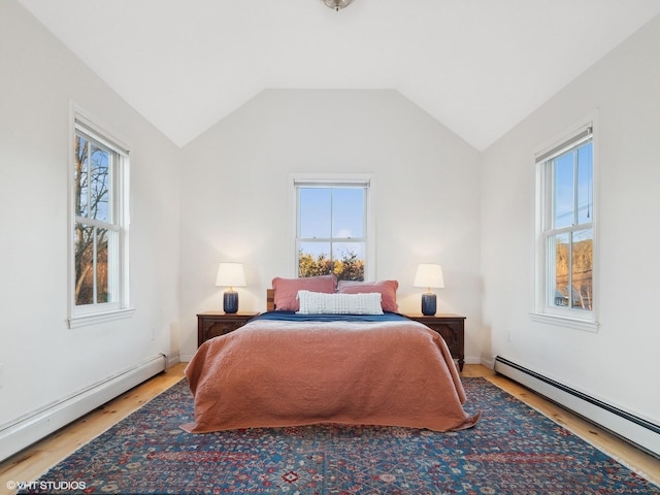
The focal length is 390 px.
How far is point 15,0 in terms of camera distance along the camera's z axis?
2.12 meters

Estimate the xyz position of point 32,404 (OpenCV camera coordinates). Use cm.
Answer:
(-167, 89, 220)

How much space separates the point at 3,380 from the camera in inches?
79.1

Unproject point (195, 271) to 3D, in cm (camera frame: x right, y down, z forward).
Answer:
(-153, 28, 443)

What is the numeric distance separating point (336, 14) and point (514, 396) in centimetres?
344

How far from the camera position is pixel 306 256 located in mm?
4539

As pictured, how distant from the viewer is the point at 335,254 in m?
4.55

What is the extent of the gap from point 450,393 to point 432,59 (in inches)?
113

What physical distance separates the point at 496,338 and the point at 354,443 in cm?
242

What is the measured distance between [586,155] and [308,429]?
9.19 ft

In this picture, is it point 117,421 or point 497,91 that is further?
point 497,91

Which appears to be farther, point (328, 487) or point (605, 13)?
point (605, 13)

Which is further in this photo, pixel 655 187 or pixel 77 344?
pixel 77 344

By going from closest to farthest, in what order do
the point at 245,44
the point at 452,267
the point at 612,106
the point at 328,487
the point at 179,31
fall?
the point at 328,487 → the point at 612,106 → the point at 179,31 → the point at 245,44 → the point at 452,267

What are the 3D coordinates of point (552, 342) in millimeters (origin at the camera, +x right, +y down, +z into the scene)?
(1759, 755, 3090)

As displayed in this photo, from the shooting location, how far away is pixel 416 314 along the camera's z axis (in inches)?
167

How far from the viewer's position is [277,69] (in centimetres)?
408

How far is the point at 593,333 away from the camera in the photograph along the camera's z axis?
8.63 feet

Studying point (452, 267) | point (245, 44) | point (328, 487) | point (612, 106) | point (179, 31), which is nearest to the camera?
point (328, 487)

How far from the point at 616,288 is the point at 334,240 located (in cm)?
275

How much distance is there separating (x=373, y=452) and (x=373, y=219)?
108 inches

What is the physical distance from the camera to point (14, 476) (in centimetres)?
184

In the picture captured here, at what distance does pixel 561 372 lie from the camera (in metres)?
2.94
